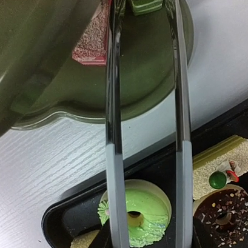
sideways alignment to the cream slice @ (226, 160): Right: 6.1 cm
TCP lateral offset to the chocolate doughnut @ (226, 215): Right: 7.2 cm
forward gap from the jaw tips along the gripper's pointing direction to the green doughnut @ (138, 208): 5.9 cm
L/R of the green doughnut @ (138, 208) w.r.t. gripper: Left
